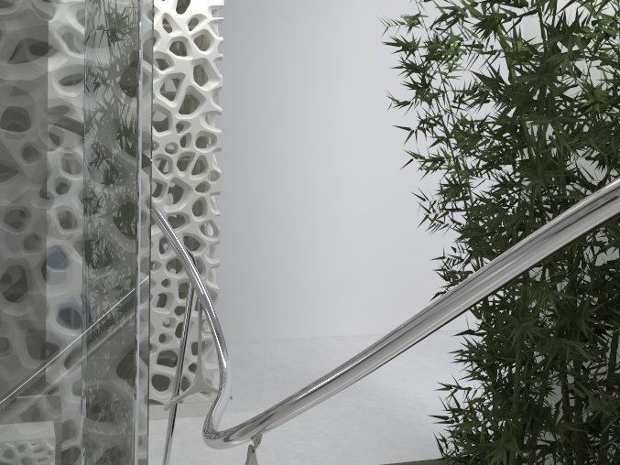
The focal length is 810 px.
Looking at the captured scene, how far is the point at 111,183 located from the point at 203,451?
4.49 metres

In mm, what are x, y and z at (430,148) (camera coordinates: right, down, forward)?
(1310, -913, 8873)

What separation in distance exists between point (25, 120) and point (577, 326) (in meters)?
3.21

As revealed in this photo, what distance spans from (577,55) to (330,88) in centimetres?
544

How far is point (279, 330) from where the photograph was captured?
845cm

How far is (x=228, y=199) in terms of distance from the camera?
8.13 metres

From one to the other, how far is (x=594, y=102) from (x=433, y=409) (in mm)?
3365

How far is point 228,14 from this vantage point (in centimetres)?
796

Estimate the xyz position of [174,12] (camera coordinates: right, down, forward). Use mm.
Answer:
(-947, -1540, 5566)

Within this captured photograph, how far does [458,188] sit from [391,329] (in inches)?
189

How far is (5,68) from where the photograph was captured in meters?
0.90

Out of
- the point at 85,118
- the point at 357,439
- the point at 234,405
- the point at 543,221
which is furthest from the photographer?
the point at 234,405

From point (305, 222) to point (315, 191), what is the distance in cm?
34

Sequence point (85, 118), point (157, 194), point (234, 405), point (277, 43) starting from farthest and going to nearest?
1. point (277, 43)
2. point (157, 194)
3. point (234, 405)
4. point (85, 118)

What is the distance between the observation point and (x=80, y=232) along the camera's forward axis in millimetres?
940

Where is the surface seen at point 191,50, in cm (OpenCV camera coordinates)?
(-83, -128, 561)

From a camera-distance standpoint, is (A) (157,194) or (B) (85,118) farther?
(A) (157,194)

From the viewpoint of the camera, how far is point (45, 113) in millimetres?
914

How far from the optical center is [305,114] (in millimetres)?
8334

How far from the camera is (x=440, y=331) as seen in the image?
9.04 m

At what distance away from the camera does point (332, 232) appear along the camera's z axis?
28.1 ft

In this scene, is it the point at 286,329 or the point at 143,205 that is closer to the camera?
the point at 143,205

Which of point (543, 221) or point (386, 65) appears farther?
point (386, 65)
